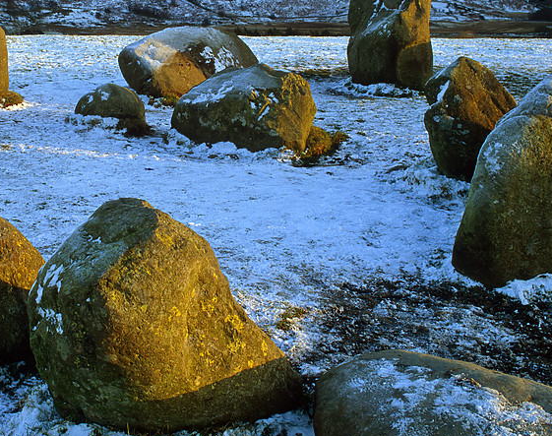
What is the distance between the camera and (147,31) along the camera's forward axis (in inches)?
1741

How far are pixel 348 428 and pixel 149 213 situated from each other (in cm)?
198

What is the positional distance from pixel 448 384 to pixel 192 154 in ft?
29.3

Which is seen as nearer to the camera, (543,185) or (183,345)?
(183,345)

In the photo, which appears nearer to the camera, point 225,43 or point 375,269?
point 375,269

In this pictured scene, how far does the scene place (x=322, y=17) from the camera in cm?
7809

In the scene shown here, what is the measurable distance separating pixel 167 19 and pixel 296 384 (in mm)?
72711

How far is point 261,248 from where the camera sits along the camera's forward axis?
28.4ft

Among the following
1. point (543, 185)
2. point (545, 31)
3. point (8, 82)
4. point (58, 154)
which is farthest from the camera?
point (545, 31)

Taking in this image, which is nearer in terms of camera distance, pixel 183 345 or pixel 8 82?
pixel 183 345

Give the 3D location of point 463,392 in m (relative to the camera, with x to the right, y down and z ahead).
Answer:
(1.16, 1.09, 4.84)

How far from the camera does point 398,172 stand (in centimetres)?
1202

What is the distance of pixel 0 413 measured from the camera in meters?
5.23

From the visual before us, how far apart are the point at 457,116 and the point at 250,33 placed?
2853 centimetres

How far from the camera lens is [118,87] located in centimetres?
1465

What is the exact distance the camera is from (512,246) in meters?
7.95

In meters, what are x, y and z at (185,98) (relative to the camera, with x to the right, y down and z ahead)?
(-1.92, -2.54, 13.75)

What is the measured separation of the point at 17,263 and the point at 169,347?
2.00 metres

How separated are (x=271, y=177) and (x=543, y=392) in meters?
7.19

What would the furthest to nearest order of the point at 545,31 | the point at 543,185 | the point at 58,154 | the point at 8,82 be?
the point at 545,31 > the point at 8,82 > the point at 58,154 > the point at 543,185

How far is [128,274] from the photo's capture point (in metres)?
4.55

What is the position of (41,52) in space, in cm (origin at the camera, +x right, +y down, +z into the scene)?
(-913, -644, 2397)

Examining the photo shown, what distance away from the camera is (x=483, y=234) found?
7.95m
